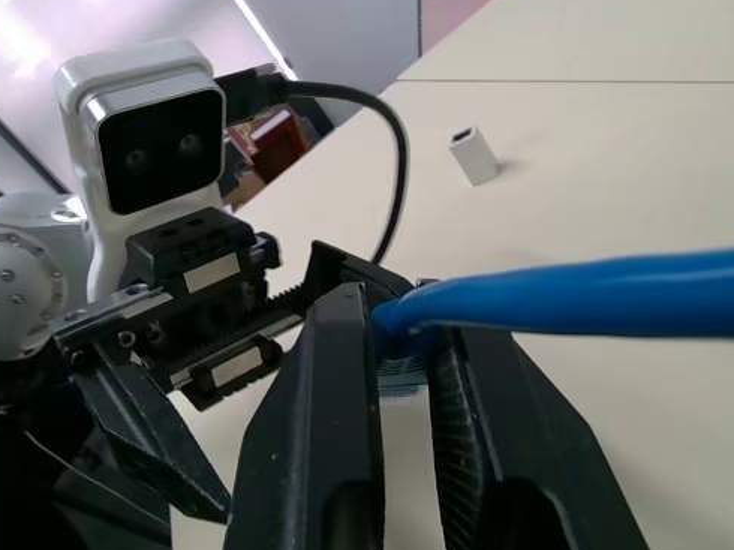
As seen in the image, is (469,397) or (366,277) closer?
(469,397)

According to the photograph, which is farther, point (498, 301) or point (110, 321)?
point (110, 321)

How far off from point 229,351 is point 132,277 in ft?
0.134

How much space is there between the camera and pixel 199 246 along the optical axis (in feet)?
0.615

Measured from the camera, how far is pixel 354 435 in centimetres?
6.3

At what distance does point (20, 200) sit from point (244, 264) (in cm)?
13.2

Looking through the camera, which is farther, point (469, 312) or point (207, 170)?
point (207, 170)

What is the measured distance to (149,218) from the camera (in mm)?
189

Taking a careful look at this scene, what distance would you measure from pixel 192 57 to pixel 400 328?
13.1 centimetres

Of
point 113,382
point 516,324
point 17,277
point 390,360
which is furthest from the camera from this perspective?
point 17,277

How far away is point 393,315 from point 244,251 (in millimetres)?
121

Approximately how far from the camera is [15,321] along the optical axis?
251mm

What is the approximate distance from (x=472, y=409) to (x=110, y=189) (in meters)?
0.141

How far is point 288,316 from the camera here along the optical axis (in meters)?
0.211

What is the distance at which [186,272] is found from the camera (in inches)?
7.25

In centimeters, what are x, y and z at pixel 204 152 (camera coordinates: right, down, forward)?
(-5.1, -3.9, 18.2)

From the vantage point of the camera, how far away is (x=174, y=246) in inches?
7.22

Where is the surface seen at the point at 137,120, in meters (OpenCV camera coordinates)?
(-0.065, -0.044, 0.162)

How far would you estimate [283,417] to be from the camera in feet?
0.219

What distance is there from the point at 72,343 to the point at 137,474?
0.052 m

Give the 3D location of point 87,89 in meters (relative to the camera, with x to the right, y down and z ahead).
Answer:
(-0.078, -0.052, 0.158)

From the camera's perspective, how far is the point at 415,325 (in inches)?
3.09

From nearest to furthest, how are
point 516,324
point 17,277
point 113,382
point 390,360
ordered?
point 516,324
point 390,360
point 113,382
point 17,277
